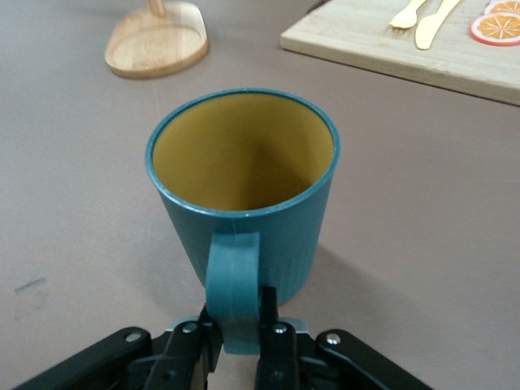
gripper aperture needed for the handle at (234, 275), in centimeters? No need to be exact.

Looks like 2 centimeters.

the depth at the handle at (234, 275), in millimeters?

Looks like 106 millimeters.

